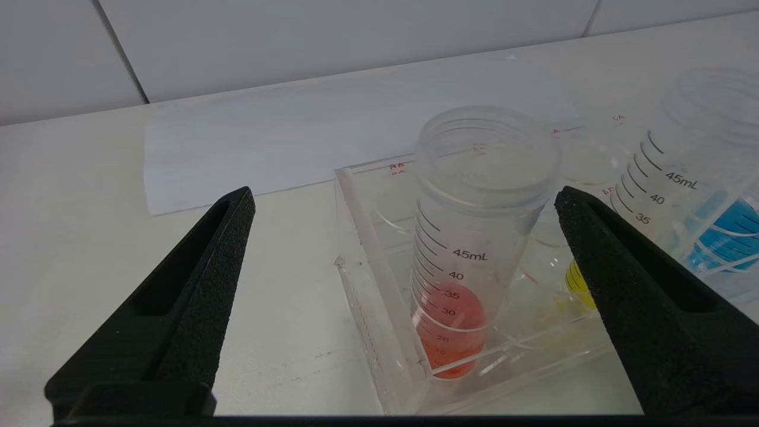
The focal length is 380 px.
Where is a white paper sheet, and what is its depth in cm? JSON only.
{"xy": [264, 138], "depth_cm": 26.3}
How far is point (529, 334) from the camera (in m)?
0.18
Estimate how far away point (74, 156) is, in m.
0.25
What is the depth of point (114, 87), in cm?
27.2
